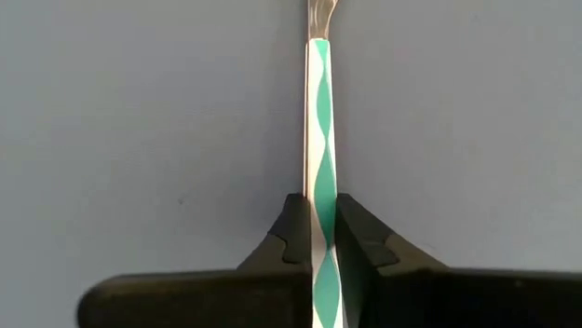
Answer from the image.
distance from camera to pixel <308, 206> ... 0.10 m
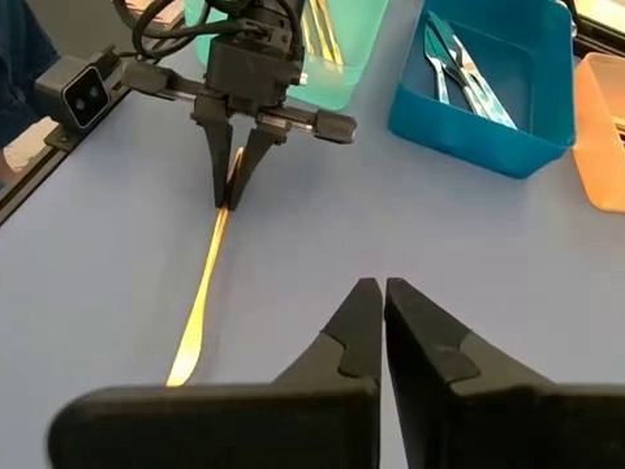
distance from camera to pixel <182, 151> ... 0.41 m
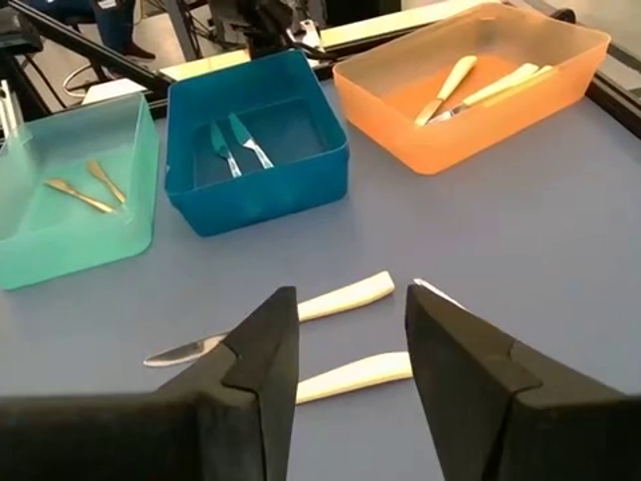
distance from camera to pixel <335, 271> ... 0.39 m
